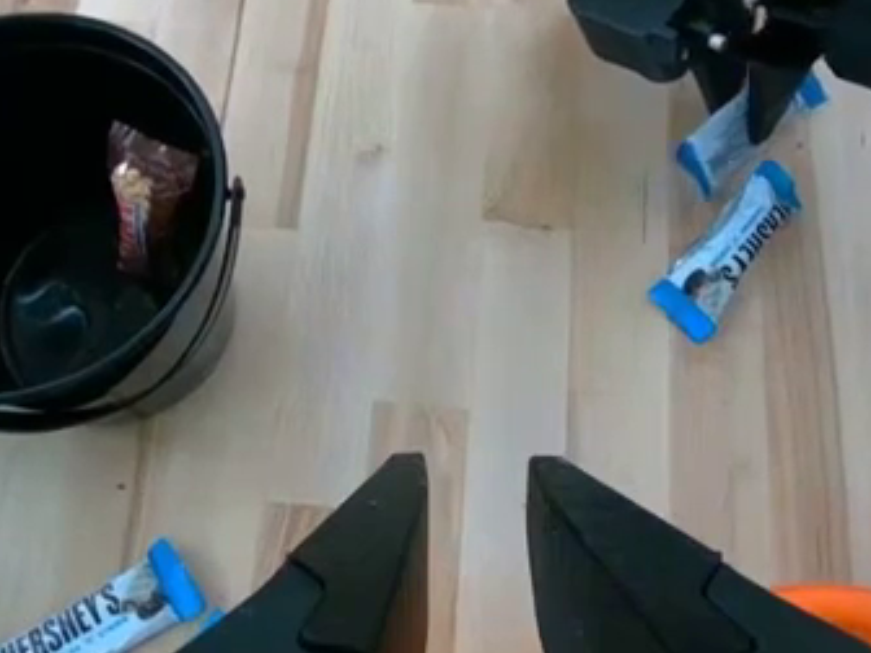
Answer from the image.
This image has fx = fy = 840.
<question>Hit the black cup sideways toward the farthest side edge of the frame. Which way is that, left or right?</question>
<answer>Right</answer>
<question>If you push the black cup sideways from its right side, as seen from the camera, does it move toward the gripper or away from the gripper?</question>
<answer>Away from the gripper</answer>
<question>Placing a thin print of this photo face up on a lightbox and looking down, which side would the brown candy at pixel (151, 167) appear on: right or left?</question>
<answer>Left</answer>
